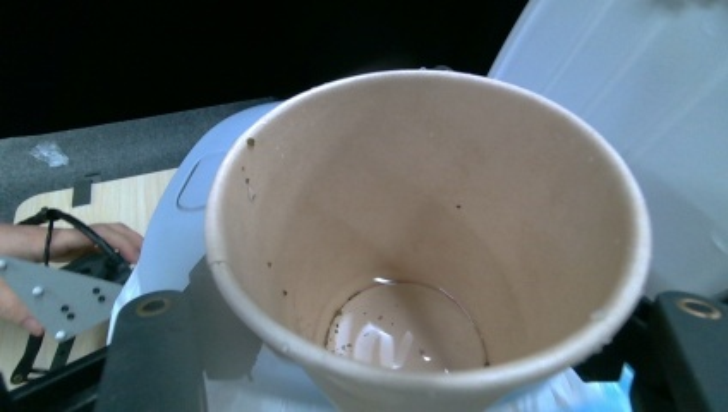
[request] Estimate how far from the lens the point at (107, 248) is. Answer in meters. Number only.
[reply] 0.304
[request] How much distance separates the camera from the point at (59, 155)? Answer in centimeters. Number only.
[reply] 144.4
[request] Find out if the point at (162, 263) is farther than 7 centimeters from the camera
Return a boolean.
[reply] True
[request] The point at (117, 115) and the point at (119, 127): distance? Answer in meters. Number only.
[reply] 0.227
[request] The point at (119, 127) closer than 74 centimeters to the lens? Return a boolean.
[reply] False
